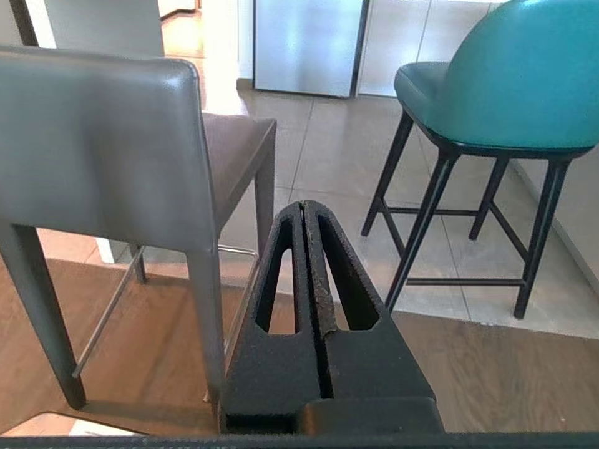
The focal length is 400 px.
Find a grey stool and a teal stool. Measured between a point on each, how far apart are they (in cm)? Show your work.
Grey stool: pixel (75, 143), depth ≈ 50.2 cm
Teal stool: pixel (518, 82), depth ≈ 73.9 cm
Difference across the image ≈ 72.7 cm
Depth difference = 73.9 - 50.2 = 23.7 cm
Straight-line distance = sqrt(difference across the image^2 + depth difference^2) = sqrt(72.7^2 + 23.7^2) = 76.5 cm
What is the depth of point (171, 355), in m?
1.063
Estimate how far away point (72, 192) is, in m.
0.551
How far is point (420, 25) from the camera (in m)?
2.336
